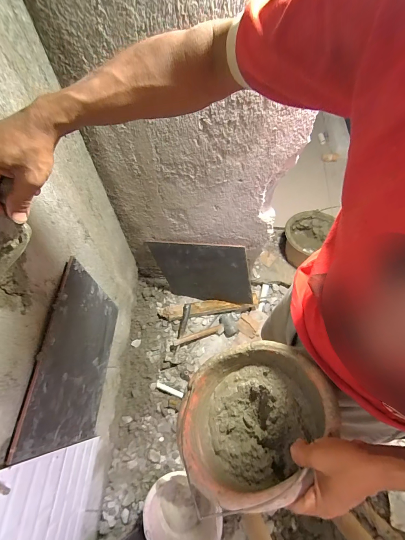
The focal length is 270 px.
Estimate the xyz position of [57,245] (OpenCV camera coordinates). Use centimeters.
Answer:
(-32.3, -5.4, 60.9)

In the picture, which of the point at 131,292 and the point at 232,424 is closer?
the point at 232,424

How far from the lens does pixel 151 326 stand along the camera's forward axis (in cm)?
136.0

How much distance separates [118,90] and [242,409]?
0.551 metres

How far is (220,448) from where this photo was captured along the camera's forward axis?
48.8 centimetres

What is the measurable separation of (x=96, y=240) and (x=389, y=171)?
0.764m

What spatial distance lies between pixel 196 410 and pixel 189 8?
69.0cm

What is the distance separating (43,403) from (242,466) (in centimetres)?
40.1

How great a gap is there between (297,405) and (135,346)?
1.001 meters

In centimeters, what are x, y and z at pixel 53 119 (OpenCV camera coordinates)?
(-17.0, -17.2, 31.2)

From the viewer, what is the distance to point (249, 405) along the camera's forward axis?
1.767 ft

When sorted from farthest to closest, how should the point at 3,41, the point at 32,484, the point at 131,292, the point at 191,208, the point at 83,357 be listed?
the point at 131,292
the point at 191,208
the point at 83,357
the point at 32,484
the point at 3,41

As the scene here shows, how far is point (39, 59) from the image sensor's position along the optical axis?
1.656 ft

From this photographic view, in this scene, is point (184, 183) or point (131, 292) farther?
point (131, 292)

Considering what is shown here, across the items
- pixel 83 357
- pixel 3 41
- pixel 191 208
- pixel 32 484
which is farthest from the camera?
pixel 191 208

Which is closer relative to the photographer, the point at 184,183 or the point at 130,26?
the point at 130,26

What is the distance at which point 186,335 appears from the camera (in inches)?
51.97

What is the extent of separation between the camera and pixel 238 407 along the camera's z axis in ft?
1.724

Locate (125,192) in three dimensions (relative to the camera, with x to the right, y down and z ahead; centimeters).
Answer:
(-24.2, -24.3, 85.7)

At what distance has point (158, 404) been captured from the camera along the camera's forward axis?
1.178m

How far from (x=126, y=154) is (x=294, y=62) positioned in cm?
56.6

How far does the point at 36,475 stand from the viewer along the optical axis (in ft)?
1.787

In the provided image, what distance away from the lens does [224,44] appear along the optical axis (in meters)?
0.306
